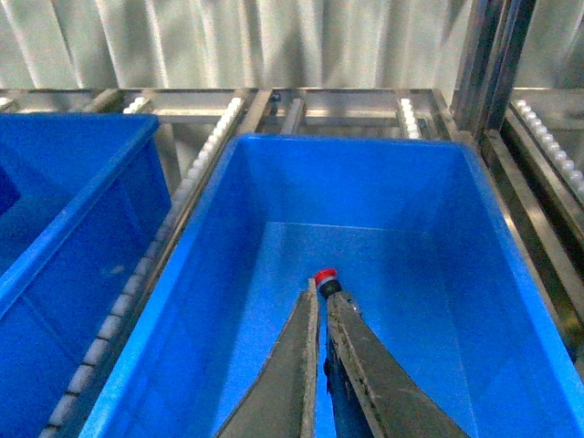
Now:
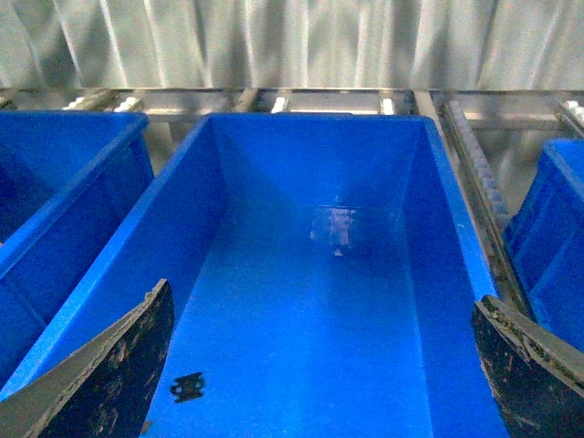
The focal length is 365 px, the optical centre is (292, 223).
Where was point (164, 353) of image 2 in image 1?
on the gripper
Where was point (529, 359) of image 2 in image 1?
on the gripper
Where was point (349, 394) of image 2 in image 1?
hidden
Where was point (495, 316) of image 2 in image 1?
on the gripper
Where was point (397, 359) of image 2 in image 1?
hidden
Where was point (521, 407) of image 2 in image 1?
on the gripper
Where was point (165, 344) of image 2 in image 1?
on the gripper
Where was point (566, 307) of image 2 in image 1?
out of view
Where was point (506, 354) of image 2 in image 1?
on the gripper
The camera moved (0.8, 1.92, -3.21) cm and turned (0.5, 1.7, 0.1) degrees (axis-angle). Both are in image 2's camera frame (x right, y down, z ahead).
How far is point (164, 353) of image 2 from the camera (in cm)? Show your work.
Match in image 1: it moves with the camera, so can't triangulate
Depth: about 9.5 cm
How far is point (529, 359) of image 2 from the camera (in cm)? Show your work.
Match in image 1: it moves with the camera, so can't triangulate
Depth: about 7.7 cm
